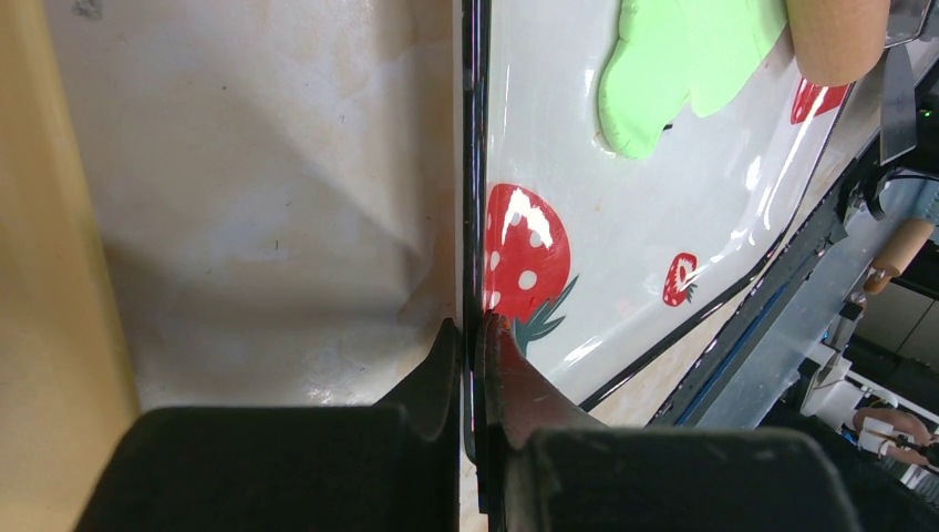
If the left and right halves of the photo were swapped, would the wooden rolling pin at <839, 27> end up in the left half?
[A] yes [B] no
A
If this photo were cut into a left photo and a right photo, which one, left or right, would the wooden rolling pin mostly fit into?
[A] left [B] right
B
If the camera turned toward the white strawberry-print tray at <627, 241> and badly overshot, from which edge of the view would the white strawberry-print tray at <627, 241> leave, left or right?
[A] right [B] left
B
